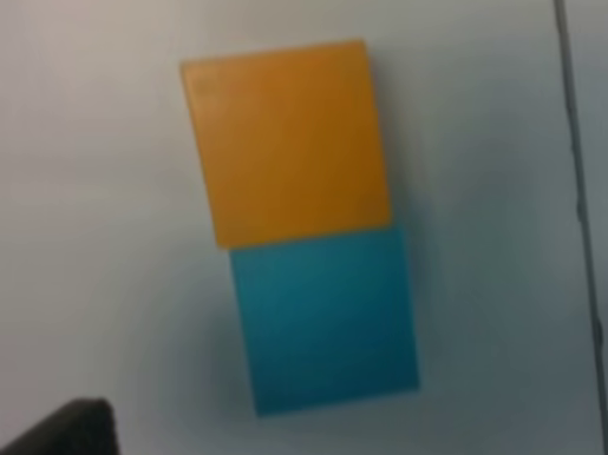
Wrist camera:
1. Is the breadth of the orange block smaller than 11 cm?
Yes.
2. Does a 3 cm opening suffice to grasp the teal-blue cube across its width?
No.
3. Can you tell how far the teal-blue cube is from the camera (centimetres)?
18
4. Compute the depth of the orange block in camera coordinates. (Unit: centimetres)
17
